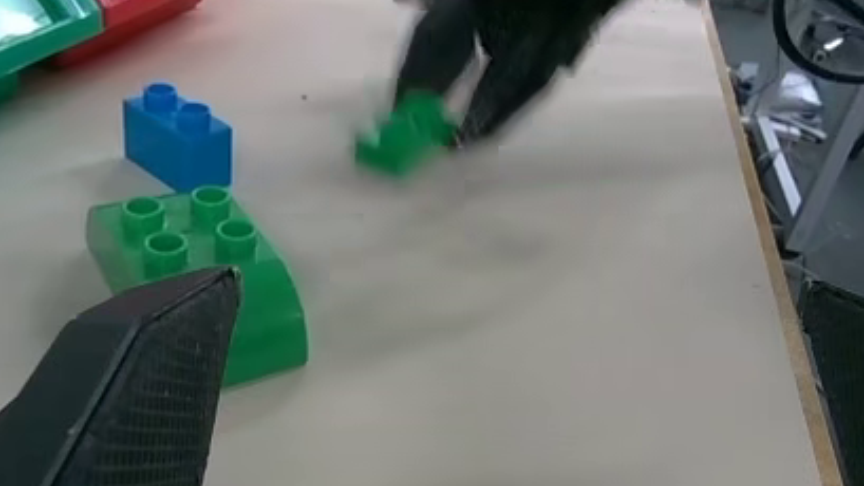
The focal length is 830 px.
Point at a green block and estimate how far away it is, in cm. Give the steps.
Pixel: (415, 132)
Opposite edges: (369, 168), (445, 105)
Size in pixels = √((445 − 369)² + (168 − 105)²) = 99 px
Physical size ≈ 2.9 cm
Depth = focal length × physical size ÷ size in pixels = 830 × 2.9 ÷ 99 = 24.3 cm
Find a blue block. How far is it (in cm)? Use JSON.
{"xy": [176, 140], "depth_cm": 23.6}
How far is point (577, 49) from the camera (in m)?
0.26
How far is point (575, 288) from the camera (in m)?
0.23
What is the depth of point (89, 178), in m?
0.24
